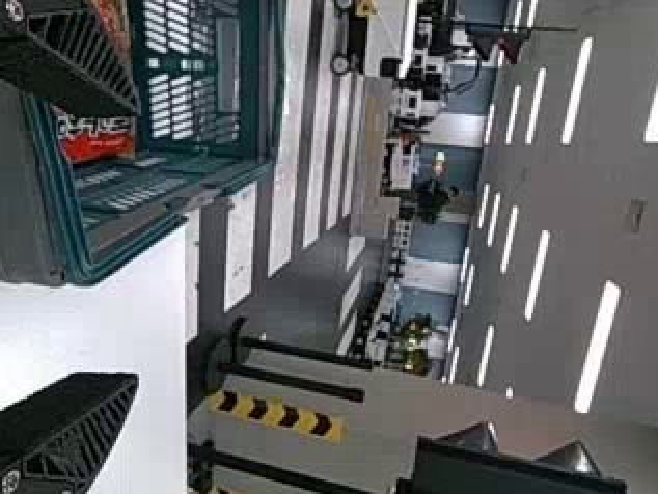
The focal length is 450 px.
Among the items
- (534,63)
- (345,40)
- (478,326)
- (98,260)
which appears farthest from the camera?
(478,326)

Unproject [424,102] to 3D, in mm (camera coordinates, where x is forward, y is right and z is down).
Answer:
(9397, 1965, -2993)

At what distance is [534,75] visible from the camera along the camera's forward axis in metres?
8.442

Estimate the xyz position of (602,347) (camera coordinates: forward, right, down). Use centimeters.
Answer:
(383.6, 227.4, 83.9)

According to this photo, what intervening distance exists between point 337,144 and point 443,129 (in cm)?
794.0

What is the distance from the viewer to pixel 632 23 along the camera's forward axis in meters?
4.376

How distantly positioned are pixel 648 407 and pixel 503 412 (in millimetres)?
1019

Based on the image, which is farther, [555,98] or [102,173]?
[555,98]

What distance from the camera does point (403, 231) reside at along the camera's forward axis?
12709mm

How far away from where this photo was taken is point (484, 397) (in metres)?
2.985

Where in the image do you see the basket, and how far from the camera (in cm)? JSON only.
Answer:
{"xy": [32, 185], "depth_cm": 19.2}

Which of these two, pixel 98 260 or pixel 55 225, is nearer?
pixel 55 225

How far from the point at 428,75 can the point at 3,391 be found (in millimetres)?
9638

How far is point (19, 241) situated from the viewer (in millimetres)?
200

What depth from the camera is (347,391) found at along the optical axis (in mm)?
2446

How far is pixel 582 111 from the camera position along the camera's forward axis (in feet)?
17.750

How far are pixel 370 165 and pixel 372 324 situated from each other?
4.278 meters

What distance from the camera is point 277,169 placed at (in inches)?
125.36
